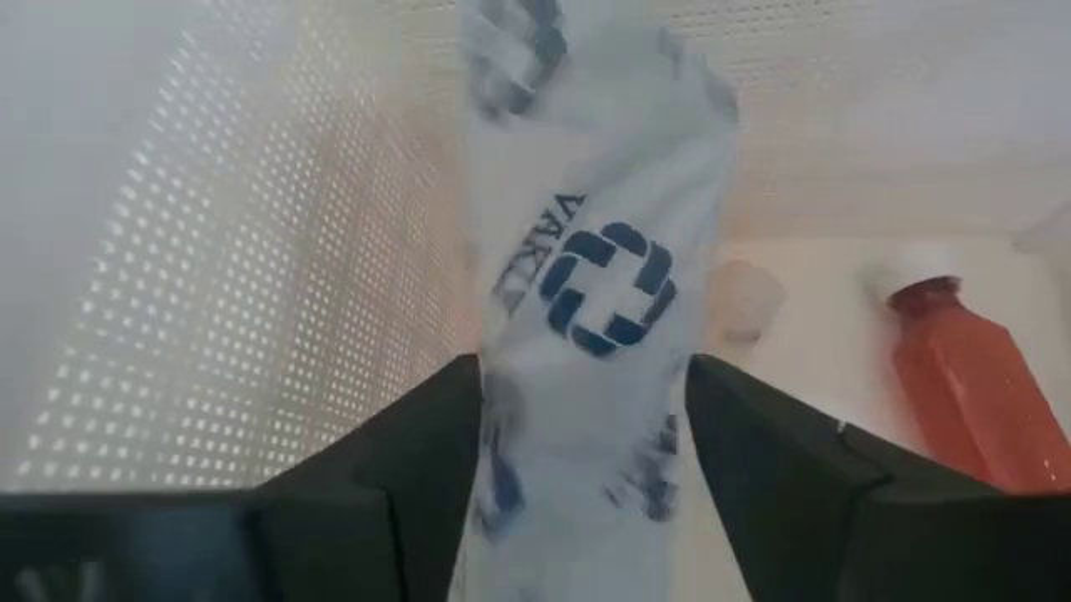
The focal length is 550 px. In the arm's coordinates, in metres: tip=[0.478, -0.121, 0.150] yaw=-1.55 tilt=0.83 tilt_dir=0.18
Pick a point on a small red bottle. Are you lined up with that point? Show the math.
Small red bottle: pixel (961, 377)
Spot straight below the gripper: (616, 487)
Gap right in the image ≈ 0.145 m
Gap up in the image ≈ 0.038 m
Image right, in the arm's axes = (cos(yaw), sin(yaw)) = (cos(-1.55), sin(-1.55)) = (0.021, -1.000)
Image up, in the arm's axes = (-sin(yaw), cos(yaw)) = (1.000, 0.021)
Move = gap right × image right + gap up × image up = 0.145 × (0.021, -1.000) + 0.038 × (1.000, 0.021) = (0.041, -0.144) m
Goal = tip + move = (0.478, -0.121) + (0.041, -0.144) = (0.519, -0.265) m
Length of the move = √(0.041² + (-0.144)²) = 0.150 m
Lined up (within 0.02 m)? 0.150 ≥ 0.02, so no
